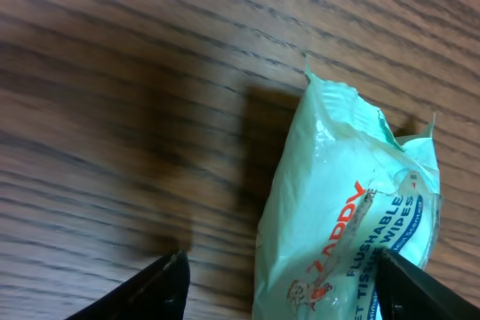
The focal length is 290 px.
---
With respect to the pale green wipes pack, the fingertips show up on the left side of the frame.
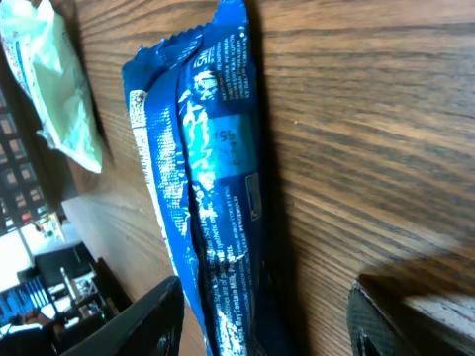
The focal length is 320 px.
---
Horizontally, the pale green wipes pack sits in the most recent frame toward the left.
